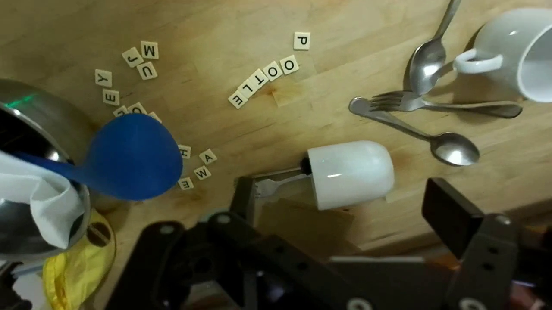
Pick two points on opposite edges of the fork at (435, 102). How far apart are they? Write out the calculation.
Physical span ≈ 19.6 cm
Opposite edges: (371, 99), (522, 108)
Span in pixels = √((522 − 371)² + (108 − 99)²) = 151 px
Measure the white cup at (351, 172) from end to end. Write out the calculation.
Physical span ≈ 9.8 cm
Opposite edges: (312, 180), (392, 165)
Span in pixels = √((392 − 312)² + (180 − 165)²) = 81 px
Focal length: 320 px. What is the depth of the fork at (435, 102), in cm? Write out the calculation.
Distance = focal length × physical span ÷ span in pixels = 320 × 19.6 ÷ 151 = 41.5 cm
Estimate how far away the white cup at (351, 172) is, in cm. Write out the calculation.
Distance = focal length × physical span ÷ span in pixels = 320 × 9.8 ÷ 81 = 38.7 cm
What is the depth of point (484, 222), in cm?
11.4
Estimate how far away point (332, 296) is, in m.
0.071
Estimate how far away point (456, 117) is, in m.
0.419
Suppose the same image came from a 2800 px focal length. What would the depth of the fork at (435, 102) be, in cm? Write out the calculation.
Distance = focal length × physical span ÷ span in pixels = 2800 × 19.6 ÷ 151 = 363.4 cm
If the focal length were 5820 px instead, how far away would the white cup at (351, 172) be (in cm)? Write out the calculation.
Distance = focal length × physical span ÷ span in pixels = 5820 × 9.8 ÷ 81 = 704.1 cm
